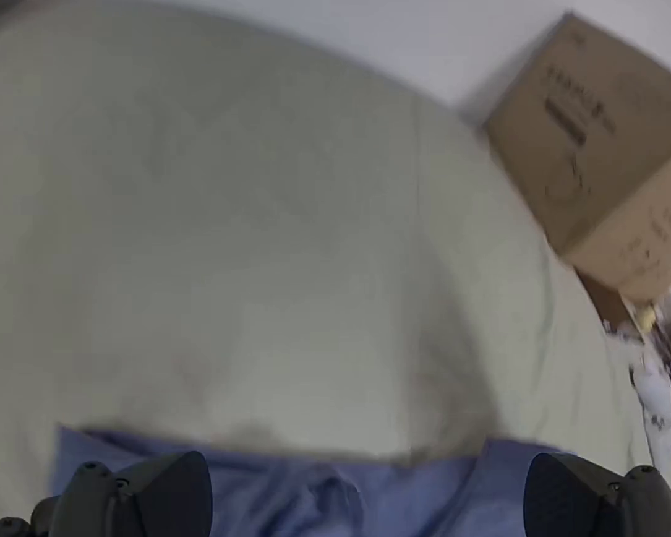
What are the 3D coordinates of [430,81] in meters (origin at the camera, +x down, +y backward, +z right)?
(-0.572, -0.951, 0.273)

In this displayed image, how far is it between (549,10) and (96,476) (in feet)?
4.124

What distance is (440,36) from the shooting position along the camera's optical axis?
842 millimetres

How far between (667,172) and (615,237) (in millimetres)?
192

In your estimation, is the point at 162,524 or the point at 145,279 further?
the point at 145,279

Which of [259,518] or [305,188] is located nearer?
[259,518]

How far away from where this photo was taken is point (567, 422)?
0.360 meters

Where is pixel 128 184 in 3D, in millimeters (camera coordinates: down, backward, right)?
(-87, -314, -209)

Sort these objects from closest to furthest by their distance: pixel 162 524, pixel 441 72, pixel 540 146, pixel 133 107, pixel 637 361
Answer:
pixel 162 524 → pixel 133 107 → pixel 637 361 → pixel 540 146 → pixel 441 72

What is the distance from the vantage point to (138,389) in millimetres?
213

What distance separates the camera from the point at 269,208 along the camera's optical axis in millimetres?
375

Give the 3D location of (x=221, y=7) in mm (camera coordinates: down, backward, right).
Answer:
(-699, -753, -319)

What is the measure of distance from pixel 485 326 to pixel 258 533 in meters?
0.346

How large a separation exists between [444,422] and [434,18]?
39.32 inches

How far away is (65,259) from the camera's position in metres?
0.241

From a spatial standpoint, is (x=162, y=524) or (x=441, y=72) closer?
(x=162, y=524)

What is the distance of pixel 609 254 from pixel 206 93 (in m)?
0.864

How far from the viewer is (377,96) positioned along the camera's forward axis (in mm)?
753

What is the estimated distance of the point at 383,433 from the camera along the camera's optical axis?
26.6cm

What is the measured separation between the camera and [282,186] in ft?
1.326

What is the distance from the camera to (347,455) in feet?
0.797

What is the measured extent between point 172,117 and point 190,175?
12.1 centimetres

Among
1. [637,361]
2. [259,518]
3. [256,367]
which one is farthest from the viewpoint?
[637,361]
